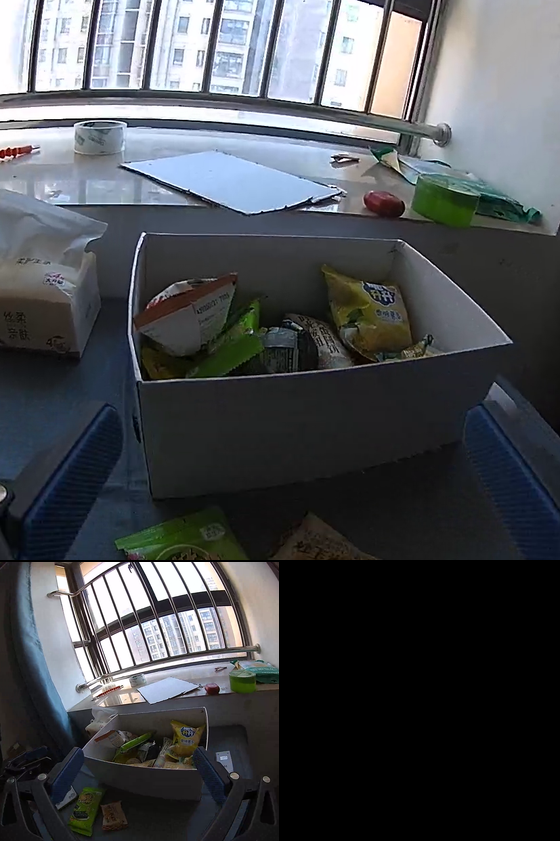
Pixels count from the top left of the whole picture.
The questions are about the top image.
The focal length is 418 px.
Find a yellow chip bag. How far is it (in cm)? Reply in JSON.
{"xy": [368, 313], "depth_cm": 40.8}
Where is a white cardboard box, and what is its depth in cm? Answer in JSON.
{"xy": [304, 417], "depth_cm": 25.8}
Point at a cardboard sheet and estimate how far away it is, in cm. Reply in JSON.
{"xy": [230, 181], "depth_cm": 55.3}
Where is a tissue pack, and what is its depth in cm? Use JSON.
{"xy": [30, 289], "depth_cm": 33.0}
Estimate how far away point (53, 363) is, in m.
0.356
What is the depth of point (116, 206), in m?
0.433
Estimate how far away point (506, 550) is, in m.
0.256
